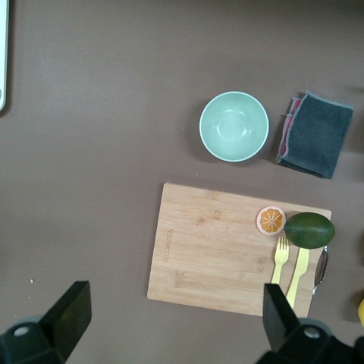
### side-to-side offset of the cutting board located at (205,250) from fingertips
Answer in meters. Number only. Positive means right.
0.027

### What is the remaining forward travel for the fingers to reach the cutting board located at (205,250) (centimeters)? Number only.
40.1

